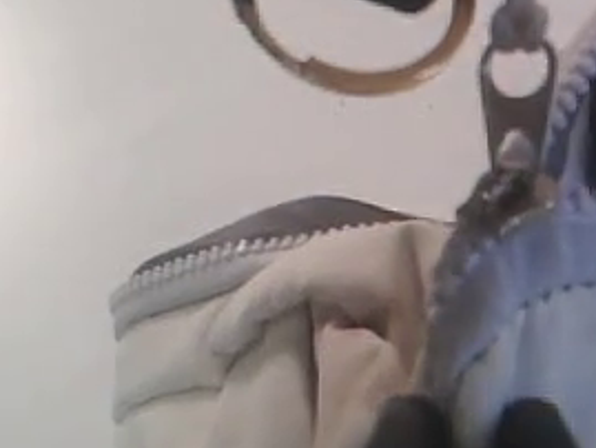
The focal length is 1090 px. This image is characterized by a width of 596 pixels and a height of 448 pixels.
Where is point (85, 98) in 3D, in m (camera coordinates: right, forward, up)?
(-0.082, 0.443, 0.049)

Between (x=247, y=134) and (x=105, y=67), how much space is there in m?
0.075

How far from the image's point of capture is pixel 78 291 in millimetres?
373

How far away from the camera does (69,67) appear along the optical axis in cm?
45.8

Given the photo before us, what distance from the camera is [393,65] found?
1.423 ft

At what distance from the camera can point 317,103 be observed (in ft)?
1.394

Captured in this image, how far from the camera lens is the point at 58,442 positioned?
0.333m

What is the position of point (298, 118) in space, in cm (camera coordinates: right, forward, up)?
(0.0, 41.9, 4.0)

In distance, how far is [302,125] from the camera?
41.7cm

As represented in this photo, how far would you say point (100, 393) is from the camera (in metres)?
0.342

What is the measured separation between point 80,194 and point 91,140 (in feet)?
0.093

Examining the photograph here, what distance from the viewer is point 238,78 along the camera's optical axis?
44.0 centimetres

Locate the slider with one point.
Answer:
(510, 182)
